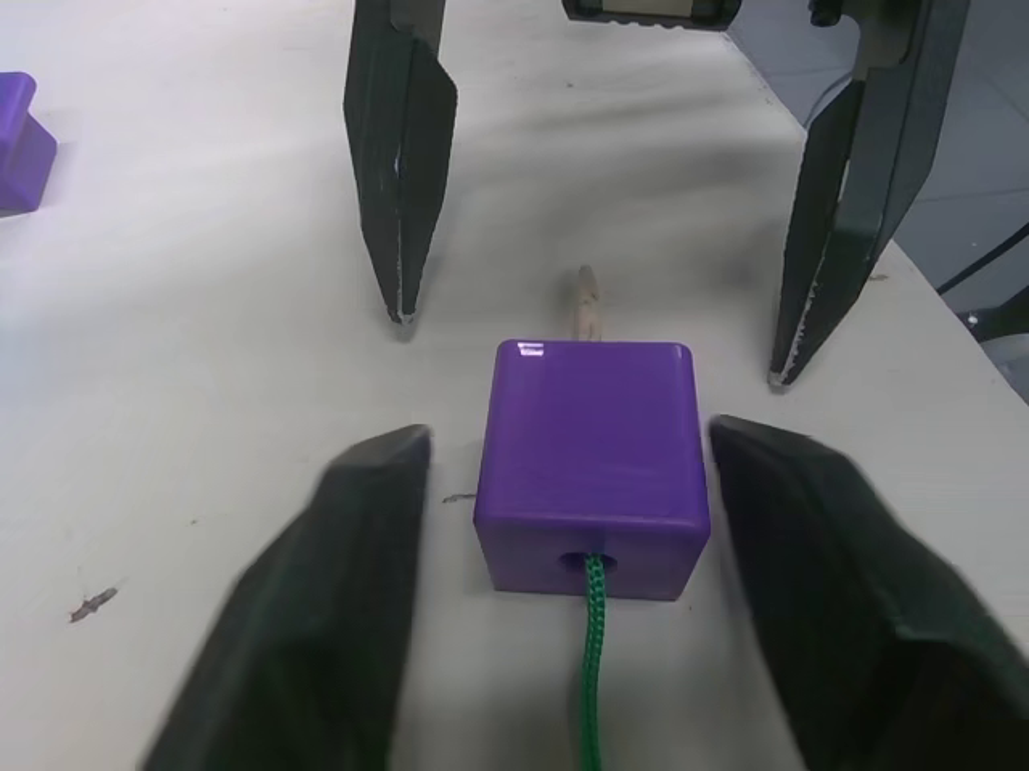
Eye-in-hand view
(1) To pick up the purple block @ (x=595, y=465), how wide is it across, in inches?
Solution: about 1.1 in
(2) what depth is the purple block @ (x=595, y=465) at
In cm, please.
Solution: about 8.0 cm
